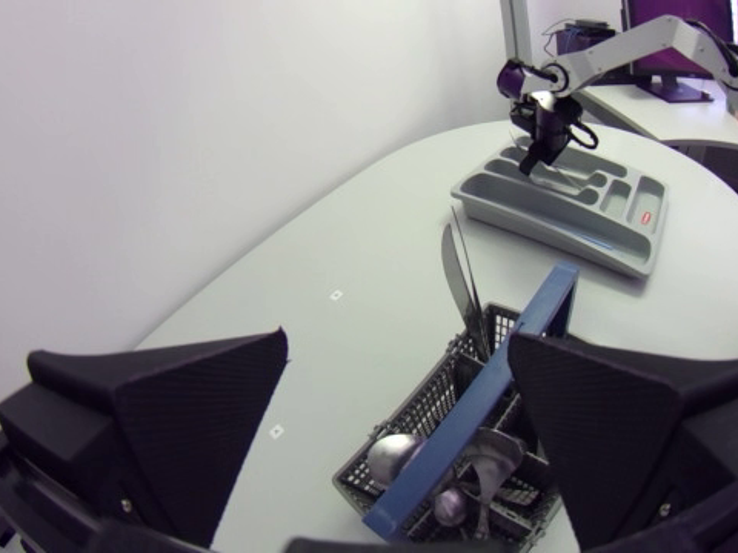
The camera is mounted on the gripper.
Depth of the spot at (x=122, y=281) from the viewer (inches)? Number only.
22

Give me the direct distance from the spot at (x=197, y=476) to the spot at (x=520, y=65). Measure in inches. Number only.
22

How far away does the spot at (x=438, y=266) sit from the point where this was shot (inches)? Number only.
21

Is distance camera to the spot at (x=671, y=263) smaller than 10 inches? Answer yes or no.
No.

Tell me the distance from the viewpoint to the spot at (x=179, y=143). Measure in inches. Number only.
21

Quick one: depth of the spot at (x=239, y=412) (inches)? Number only.
3

Let me check the distance from the spot at (x=438, y=266) to the spot at (x=122, y=281). Measure in inches. Number only.
23

What's the depth to the spot at (x=520, y=65) (inches)? Number only.
16

